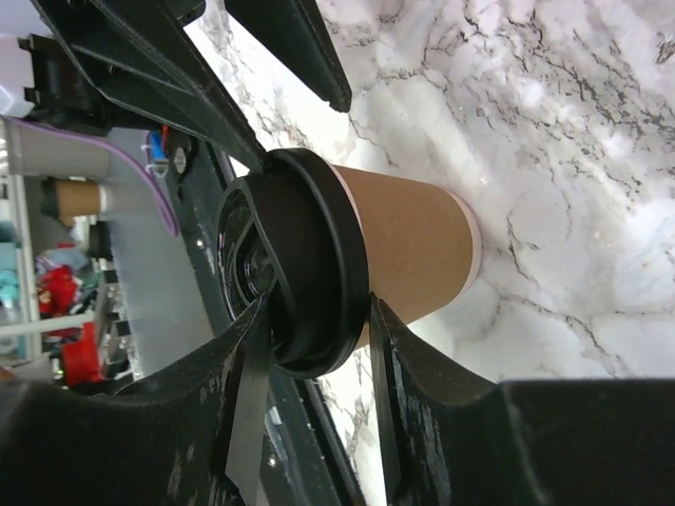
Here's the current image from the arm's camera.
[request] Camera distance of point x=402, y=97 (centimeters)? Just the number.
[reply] 22.8
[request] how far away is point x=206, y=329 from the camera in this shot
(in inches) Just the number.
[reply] 19.1
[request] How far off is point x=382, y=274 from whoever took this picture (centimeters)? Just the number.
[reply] 14.3
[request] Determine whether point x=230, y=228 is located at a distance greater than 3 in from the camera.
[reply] yes
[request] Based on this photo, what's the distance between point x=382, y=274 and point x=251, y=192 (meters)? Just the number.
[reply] 0.052
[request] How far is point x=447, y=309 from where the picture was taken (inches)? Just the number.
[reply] 8.6
